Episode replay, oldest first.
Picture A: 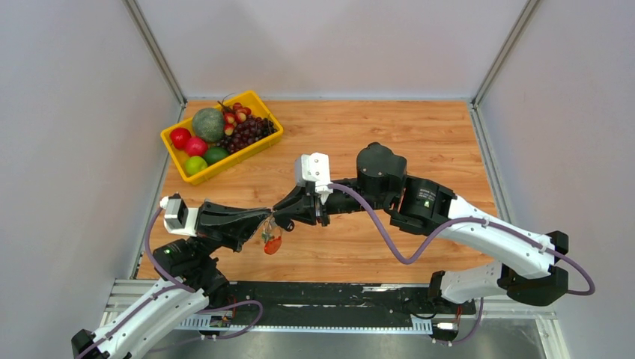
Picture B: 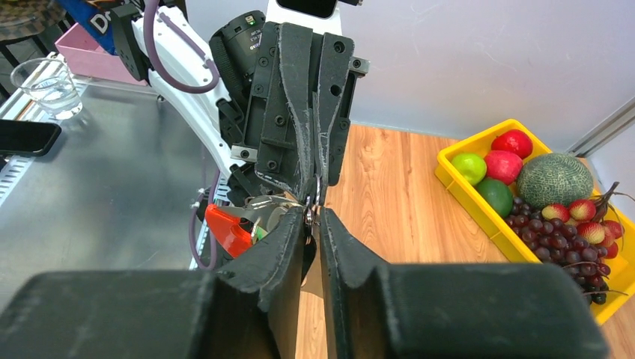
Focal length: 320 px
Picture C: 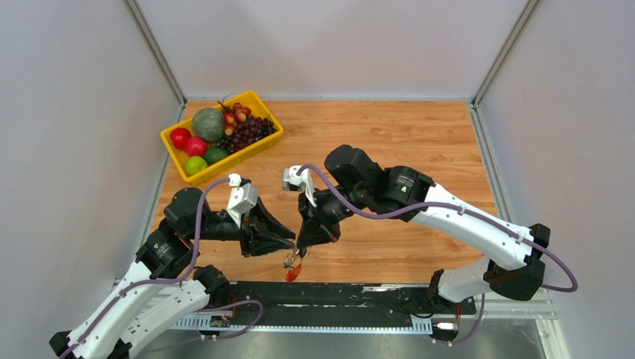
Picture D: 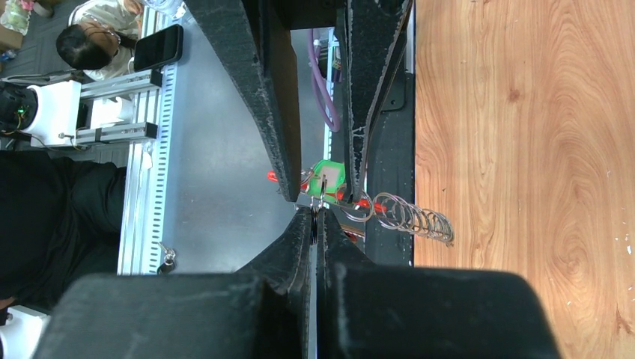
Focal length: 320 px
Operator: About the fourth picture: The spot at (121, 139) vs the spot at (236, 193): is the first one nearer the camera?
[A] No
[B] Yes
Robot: A
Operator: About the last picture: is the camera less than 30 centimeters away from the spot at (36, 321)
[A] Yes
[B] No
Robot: B
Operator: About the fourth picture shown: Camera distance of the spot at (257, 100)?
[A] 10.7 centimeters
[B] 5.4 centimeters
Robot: A
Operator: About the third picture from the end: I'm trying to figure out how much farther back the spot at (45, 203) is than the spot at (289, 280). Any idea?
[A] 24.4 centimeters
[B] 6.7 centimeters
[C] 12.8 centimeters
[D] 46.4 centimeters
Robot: D
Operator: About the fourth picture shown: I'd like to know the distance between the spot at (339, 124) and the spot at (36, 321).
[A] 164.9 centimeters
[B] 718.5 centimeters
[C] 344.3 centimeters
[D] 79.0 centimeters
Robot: D
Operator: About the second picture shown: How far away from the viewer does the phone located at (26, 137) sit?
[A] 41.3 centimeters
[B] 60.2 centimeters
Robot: B
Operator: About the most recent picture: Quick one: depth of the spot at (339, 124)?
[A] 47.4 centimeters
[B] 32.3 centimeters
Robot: A
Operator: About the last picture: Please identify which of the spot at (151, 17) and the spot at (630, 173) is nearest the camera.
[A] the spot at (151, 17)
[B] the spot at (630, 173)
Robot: B
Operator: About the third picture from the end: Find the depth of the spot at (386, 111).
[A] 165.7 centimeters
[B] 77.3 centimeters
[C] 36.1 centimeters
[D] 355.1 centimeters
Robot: B
